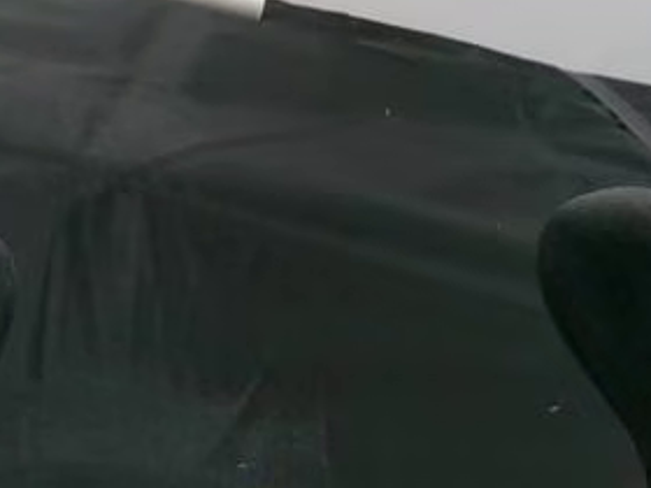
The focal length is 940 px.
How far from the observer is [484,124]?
503mm

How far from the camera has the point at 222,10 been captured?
54.0 cm

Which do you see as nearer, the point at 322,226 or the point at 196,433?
the point at 196,433

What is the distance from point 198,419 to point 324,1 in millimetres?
425

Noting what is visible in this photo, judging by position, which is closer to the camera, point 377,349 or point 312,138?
point 377,349

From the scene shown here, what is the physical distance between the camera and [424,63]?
564 millimetres

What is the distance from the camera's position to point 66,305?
248mm

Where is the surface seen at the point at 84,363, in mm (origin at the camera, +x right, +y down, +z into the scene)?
(-59, 29, 228)

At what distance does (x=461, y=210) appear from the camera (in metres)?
0.391

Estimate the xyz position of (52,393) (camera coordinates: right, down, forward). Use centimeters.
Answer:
(-6.3, 3.4, 21.4)

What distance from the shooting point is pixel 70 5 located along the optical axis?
48.0 cm

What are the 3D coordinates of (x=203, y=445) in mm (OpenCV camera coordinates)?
(-28, 45, 215)

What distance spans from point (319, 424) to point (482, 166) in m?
0.238

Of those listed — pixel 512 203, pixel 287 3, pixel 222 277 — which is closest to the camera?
pixel 222 277

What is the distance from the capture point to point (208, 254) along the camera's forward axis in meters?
0.296

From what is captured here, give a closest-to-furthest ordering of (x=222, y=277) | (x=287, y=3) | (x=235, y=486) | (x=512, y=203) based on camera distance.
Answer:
(x=235, y=486), (x=222, y=277), (x=512, y=203), (x=287, y=3)

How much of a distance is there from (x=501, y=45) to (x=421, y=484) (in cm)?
45.0

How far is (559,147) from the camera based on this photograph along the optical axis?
502 millimetres

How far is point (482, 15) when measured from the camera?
2.017ft

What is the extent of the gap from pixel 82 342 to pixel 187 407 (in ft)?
0.109

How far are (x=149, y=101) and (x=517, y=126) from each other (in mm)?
208

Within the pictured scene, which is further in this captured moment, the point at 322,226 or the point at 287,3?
the point at 287,3

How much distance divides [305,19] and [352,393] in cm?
36.4
